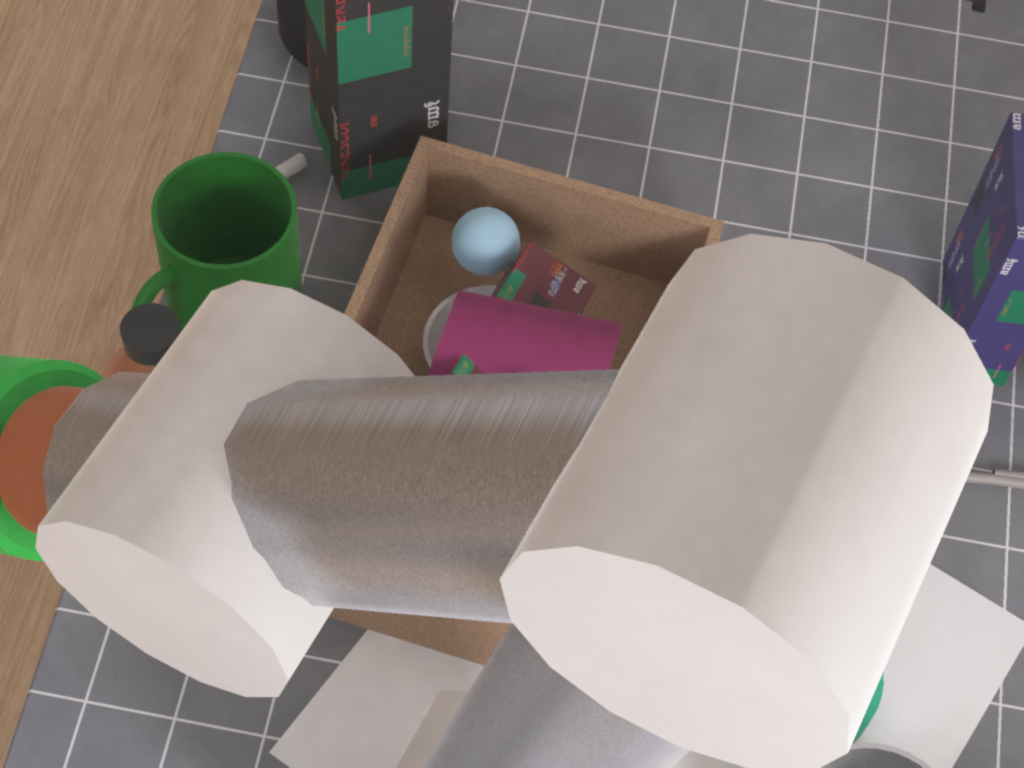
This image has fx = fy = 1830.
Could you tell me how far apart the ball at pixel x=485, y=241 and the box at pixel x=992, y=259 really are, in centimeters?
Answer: Around 30.6cm.
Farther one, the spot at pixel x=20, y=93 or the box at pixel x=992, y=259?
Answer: The spot at pixel x=20, y=93.
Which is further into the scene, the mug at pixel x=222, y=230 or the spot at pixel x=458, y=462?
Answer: The mug at pixel x=222, y=230.
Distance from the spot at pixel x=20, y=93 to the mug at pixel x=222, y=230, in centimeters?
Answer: Around 112.9cm.
